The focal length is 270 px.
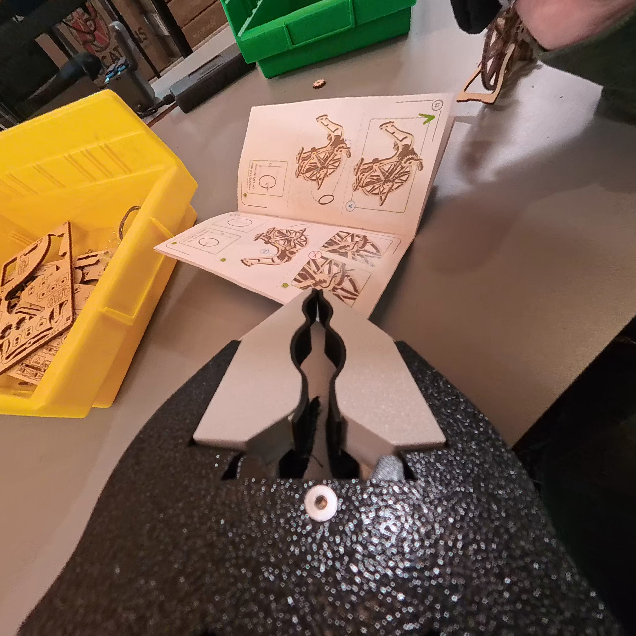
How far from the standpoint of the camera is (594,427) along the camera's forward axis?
12.7cm

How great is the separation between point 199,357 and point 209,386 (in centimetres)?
12.4

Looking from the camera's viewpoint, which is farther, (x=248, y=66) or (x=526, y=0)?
(x=248, y=66)

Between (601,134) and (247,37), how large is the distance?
366mm

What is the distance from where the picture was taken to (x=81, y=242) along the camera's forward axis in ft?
0.996

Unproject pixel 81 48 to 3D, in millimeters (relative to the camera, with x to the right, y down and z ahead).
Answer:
(-2168, -2478, 2451)

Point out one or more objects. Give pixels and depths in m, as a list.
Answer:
- dark box (206,80): 0.379 m
- small wooden gear (319,82): 0.306 m
- open instruction booklet (337,185): 0.194 m
- partly built wooden model (495,65): 0.198 m
- yellow bin (113,309): 0.174 m
- green bin (323,31): 0.296 m

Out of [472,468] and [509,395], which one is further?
[509,395]

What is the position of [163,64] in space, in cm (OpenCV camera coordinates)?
(-170.7, -280.3, 295.4)

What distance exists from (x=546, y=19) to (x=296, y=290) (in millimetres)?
194

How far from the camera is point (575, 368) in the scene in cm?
12.1

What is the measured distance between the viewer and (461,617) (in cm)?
3.8

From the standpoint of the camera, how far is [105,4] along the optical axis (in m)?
2.375

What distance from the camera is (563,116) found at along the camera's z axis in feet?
0.608

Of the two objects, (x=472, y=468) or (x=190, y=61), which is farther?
(x=190, y=61)

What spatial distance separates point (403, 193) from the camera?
6.97 inches

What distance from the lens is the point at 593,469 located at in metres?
0.121

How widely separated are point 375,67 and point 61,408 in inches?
16.12
